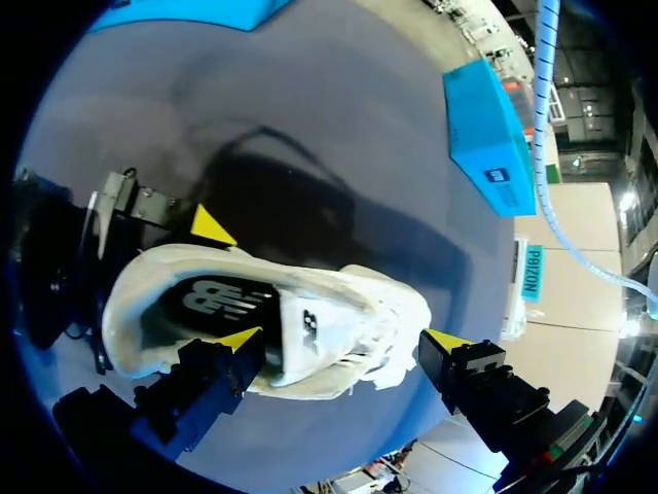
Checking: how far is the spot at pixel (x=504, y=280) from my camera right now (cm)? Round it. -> 63 cm
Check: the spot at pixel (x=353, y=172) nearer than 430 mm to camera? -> yes
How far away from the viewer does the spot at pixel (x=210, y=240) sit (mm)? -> 127 mm
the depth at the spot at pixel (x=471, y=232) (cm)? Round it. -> 42 cm
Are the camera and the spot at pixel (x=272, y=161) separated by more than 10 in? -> no
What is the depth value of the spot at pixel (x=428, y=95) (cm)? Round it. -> 33 cm
